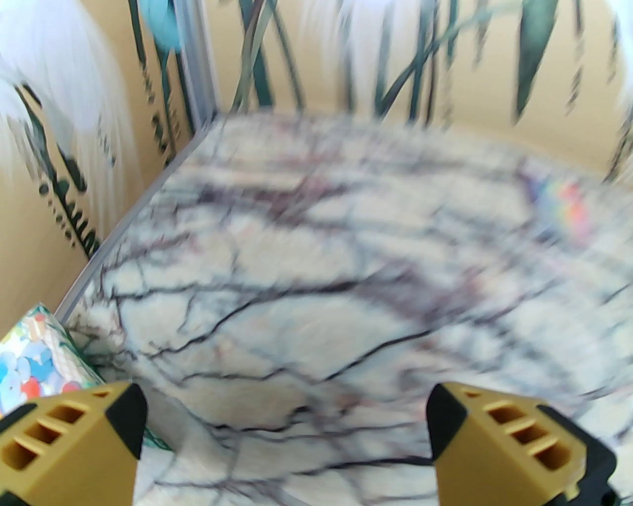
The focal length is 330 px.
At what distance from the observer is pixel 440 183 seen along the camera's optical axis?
336mm

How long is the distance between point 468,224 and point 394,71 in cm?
26.9

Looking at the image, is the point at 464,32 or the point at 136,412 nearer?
the point at 136,412

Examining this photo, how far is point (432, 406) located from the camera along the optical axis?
0.086 m

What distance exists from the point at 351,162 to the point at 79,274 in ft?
1.132

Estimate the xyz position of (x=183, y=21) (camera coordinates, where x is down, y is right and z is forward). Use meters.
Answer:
(-0.346, -0.162, 0.408)

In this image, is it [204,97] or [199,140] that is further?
[204,97]

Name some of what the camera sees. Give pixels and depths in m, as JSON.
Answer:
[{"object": "colourful patterned square", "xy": [29, 356], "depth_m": 0.148}]

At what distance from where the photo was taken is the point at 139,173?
0.422m

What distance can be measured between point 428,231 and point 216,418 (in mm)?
236

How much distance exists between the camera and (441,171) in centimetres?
35.1

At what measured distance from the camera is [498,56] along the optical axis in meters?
0.342

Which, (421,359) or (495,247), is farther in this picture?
(495,247)

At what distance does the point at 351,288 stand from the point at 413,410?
106 millimetres

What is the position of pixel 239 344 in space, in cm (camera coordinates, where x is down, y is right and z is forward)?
(7.1, -3.3, 22.1)

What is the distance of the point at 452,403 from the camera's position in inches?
2.96

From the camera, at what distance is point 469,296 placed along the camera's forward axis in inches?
9.15

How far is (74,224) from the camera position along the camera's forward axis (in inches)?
12.52
